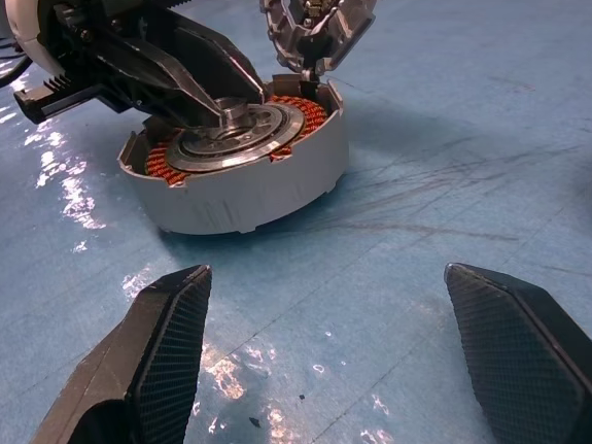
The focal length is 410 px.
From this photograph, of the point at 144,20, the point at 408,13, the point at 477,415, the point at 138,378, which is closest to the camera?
the point at 138,378

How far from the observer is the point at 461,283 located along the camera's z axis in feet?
0.321

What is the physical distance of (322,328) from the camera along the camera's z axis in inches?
4.76

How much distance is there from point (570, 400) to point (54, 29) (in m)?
0.210

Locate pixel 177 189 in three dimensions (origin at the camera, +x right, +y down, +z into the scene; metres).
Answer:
(-0.040, -0.011, 0.136)

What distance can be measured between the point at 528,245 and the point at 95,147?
0.830ft

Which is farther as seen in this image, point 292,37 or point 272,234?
point 292,37

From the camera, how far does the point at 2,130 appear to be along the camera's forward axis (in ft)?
1.125

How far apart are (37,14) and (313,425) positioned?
7.42 inches

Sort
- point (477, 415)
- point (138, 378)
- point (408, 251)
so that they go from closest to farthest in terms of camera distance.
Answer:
point (138, 378)
point (477, 415)
point (408, 251)

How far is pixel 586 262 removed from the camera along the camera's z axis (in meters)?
0.121

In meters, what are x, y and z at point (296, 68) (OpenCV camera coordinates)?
(0.000, -0.072, 0.193)

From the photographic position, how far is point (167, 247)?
0.165m

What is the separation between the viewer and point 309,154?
0.463 ft

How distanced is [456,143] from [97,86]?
6.39 inches

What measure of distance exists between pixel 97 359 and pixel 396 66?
0.835 ft

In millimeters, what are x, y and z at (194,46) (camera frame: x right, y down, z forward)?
(-44, -76, 177)

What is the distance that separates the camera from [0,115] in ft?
1.247

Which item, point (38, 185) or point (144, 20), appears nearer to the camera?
point (144, 20)

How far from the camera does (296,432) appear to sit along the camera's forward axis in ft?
0.323

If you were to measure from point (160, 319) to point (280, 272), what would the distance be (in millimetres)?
73

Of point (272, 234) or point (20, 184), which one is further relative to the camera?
point (20, 184)

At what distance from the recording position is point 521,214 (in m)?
0.141
